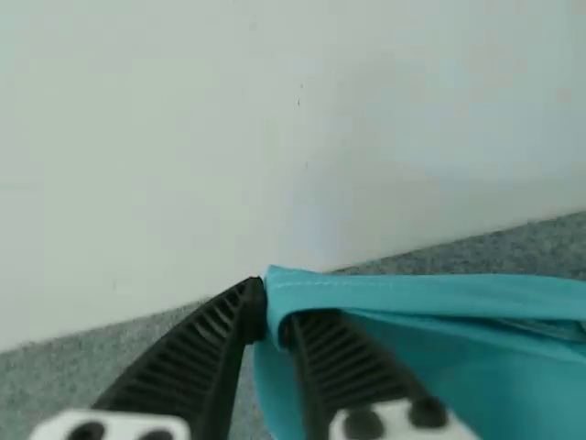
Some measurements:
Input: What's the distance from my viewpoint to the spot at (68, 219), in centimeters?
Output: About 31.4 cm
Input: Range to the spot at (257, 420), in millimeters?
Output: About 315 mm
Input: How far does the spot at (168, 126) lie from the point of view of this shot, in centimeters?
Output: About 27.0 cm
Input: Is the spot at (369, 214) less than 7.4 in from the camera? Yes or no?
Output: No
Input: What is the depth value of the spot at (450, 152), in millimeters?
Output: About 317 mm
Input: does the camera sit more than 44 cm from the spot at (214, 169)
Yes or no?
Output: No
